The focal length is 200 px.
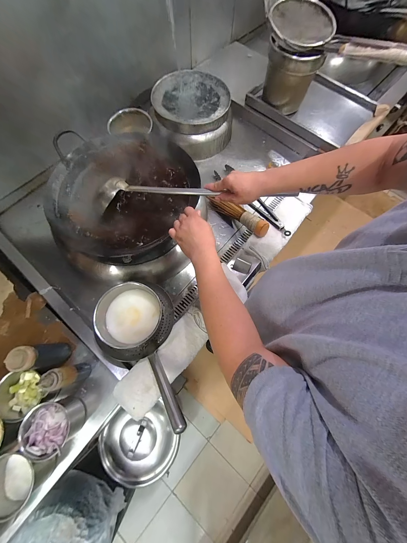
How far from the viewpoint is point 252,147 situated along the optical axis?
92.7 cm

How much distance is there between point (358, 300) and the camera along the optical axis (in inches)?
7.92

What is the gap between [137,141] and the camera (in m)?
0.657

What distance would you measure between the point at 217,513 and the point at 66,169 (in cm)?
175.0

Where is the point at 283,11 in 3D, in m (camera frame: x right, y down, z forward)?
(0.298, -0.973, 0.739)

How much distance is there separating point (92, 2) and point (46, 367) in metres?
1.072

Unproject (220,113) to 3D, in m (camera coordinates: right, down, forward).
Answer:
(0.067, -0.619, 0.775)

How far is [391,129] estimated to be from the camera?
1.440m

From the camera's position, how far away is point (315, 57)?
2.300 feet

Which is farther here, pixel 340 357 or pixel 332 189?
pixel 332 189

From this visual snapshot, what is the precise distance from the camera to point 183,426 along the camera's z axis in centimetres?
42.5

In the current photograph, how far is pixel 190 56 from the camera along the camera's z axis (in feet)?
3.199

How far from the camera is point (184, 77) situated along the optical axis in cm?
82.7

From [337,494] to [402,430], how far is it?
0.210 ft

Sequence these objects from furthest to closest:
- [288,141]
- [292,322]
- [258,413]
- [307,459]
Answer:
1. [288,141]
2. [292,322]
3. [258,413]
4. [307,459]

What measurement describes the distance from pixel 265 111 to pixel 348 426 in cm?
114.5

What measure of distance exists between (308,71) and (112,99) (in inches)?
31.56

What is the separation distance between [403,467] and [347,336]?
0.304 ft

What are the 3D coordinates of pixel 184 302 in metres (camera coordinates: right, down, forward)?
(-0.067, 0.109, 0.704)

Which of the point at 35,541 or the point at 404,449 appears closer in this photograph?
the point at 404,449

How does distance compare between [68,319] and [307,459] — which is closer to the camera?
[307,459]

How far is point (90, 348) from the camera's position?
0.597m

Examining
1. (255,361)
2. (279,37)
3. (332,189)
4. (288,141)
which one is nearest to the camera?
(255,361)
